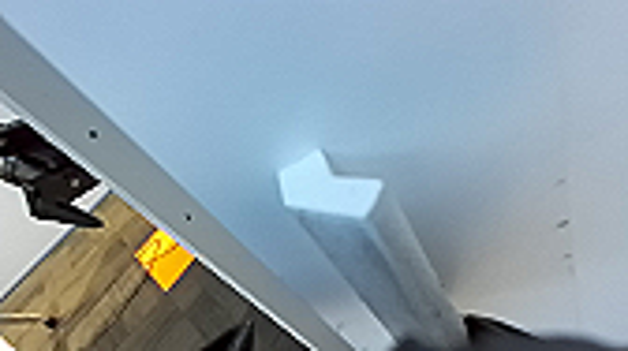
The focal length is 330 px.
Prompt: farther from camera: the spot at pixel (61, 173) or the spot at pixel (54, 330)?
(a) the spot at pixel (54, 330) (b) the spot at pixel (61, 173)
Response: a

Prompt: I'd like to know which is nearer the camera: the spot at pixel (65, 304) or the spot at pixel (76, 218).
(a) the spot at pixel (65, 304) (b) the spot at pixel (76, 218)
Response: b

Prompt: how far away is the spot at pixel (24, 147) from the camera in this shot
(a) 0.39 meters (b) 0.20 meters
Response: a

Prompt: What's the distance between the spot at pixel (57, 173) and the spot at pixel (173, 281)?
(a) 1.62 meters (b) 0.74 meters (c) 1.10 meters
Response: a

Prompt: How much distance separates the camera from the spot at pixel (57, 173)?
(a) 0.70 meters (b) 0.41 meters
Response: b

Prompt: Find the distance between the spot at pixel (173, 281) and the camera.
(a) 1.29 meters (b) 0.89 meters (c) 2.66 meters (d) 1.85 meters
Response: d

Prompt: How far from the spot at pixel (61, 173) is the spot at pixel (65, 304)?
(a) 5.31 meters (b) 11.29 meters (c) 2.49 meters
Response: c

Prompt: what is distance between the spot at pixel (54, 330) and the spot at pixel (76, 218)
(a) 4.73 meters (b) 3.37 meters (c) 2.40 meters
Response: c

